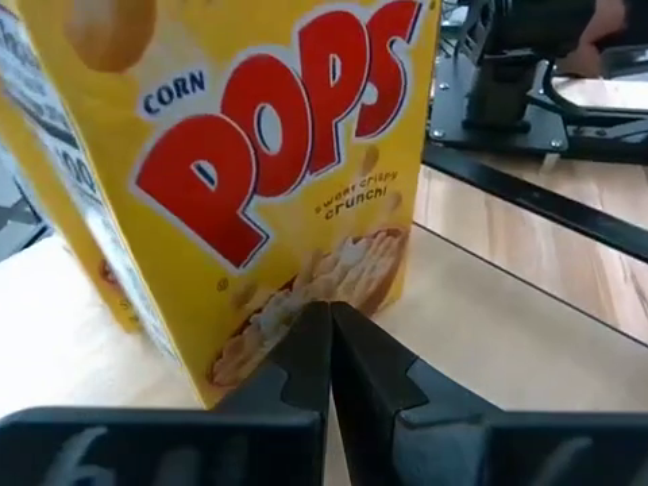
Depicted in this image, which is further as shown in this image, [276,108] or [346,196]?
[346,196]

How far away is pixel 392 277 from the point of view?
0.424ft

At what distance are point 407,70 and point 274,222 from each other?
4.0 centimetres

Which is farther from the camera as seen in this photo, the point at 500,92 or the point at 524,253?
the point at 500,92

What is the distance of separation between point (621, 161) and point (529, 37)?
16.2 centimetres

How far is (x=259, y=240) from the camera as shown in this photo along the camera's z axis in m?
0.09

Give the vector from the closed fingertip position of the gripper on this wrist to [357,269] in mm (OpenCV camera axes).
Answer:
(6, -13, 4)

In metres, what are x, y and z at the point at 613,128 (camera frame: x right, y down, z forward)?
(0.277, -0.110, 0.438)

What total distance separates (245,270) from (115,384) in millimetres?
65

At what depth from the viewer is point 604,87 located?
54.3cm

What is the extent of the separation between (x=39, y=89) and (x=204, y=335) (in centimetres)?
5.3

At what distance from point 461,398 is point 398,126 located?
58 millimetres

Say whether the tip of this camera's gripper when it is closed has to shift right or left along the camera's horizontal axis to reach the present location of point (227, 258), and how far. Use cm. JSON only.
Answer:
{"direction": "left", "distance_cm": 2.1}

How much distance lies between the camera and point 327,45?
73 millimetres

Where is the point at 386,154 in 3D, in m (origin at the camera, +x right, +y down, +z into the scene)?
(0.014, -0.020, 0.098)

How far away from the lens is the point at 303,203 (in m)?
0.09

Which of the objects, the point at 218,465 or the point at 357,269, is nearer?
the point at 218,465

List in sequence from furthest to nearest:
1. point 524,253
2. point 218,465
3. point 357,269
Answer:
point 524,253
point 357,269
point 218,465

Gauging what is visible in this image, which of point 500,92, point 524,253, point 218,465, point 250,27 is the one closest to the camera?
point 218,465

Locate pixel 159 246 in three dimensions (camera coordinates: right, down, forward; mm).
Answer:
(-27, 1, 70)

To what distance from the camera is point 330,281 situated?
0.11 m

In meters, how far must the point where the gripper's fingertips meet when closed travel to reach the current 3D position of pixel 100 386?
0.07

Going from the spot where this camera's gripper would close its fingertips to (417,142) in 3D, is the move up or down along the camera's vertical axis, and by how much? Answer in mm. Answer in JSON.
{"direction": "up", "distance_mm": 43}

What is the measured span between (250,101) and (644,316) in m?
0.34

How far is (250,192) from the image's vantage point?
0.255ft

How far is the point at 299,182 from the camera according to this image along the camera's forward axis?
85 millimetres

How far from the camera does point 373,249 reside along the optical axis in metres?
0.12
